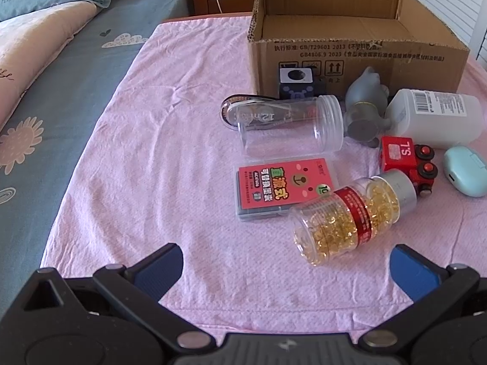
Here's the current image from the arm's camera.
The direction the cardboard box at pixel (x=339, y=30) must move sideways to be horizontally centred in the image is left.
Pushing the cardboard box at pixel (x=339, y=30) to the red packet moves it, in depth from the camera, closer
